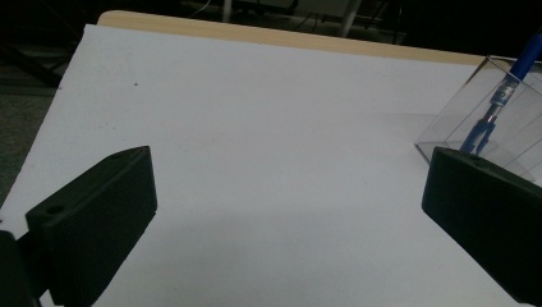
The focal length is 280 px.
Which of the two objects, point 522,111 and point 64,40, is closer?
point 522,111

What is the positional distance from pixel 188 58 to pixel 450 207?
295 millimetres

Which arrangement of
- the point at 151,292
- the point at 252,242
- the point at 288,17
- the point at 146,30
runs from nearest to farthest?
the point at 151,292, the point at 252,242, the point at 146,30, the point at 288,17

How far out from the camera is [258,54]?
0.350 meters

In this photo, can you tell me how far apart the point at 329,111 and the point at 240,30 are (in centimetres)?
21.7

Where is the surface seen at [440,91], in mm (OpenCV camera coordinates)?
(241, -89, 393)

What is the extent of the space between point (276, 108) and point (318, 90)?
70mm

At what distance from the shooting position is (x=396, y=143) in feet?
0.946

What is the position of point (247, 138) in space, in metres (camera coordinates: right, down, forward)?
(-0.021, -0.013, 0.245)

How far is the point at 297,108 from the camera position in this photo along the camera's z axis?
0.954 ft

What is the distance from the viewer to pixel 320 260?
183 mm

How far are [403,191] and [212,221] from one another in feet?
0.543

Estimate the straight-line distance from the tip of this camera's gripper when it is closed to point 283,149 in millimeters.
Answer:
134

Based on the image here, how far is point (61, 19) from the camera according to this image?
3.439 feet

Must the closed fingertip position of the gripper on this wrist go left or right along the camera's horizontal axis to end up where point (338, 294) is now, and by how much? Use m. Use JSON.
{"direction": "right", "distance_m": 0.031}

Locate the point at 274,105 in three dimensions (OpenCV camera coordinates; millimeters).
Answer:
(3, -49, 285)

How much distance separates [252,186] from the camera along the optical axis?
211mm

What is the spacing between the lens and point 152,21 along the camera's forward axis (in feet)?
1.243

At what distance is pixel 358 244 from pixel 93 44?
1.049 ft

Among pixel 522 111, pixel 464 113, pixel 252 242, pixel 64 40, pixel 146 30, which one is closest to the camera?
pixel 252 242

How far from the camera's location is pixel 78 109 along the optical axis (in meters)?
0.224

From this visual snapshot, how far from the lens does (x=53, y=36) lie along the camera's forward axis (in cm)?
119.4

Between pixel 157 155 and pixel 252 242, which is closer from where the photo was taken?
pixel 252 242

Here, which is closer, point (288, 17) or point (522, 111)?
point (522, 111)

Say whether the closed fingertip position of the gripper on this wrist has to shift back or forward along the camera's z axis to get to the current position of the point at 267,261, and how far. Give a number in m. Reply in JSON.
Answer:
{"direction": "forward", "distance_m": 0.063}

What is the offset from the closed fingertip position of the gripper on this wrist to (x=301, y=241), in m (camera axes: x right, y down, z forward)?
(0.010, 0.058, 0.078)

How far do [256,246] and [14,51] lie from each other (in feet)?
4.326
